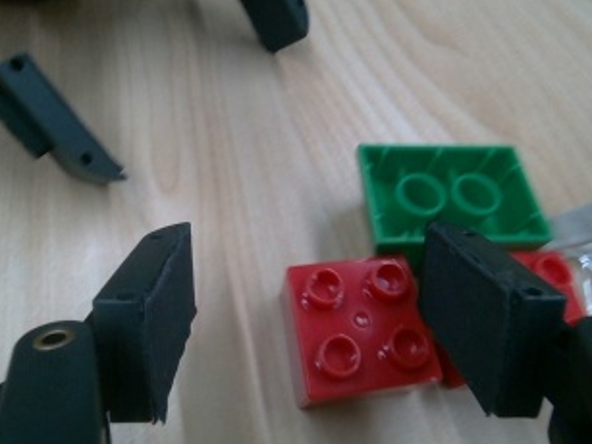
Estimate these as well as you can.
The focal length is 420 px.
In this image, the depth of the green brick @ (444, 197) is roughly 0.10 meters.
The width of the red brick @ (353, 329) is 0.03 meters.
